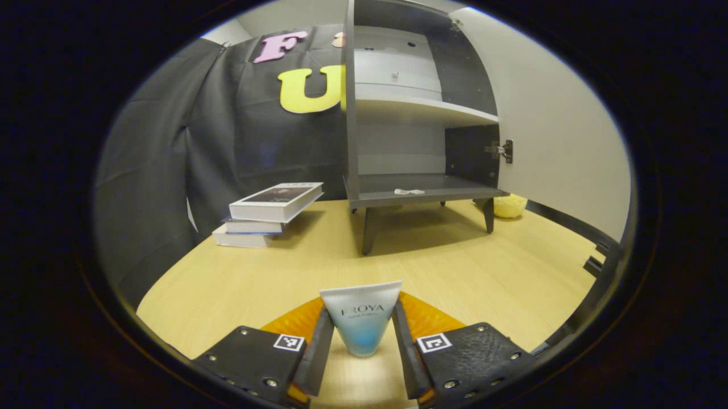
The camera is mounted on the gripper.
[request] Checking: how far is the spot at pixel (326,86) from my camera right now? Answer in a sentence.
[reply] Along the camera's viewing axis, the spot at pixel (326,86) is 64.5 centimetres out.
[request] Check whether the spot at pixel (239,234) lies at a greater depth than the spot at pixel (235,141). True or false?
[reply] False
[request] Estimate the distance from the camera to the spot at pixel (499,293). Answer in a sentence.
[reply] The spot at pixel (499,293) lies at roughly 20.7 centimetres from the camera.
